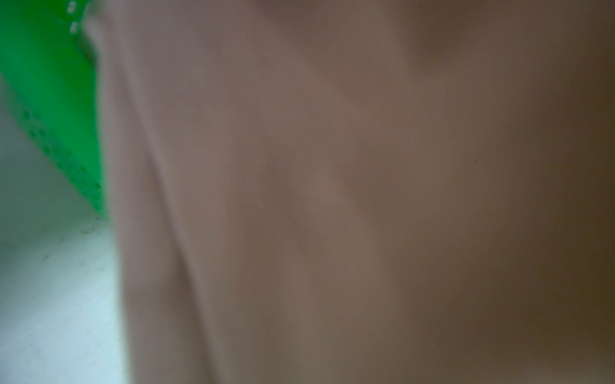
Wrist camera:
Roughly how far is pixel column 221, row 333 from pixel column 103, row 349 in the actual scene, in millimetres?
80
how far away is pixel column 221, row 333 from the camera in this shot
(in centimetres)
9.9
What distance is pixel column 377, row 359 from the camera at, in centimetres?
8.1
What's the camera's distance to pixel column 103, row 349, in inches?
4.7
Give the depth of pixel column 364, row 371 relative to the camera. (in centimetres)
8.6
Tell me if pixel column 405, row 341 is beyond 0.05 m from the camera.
Yep.
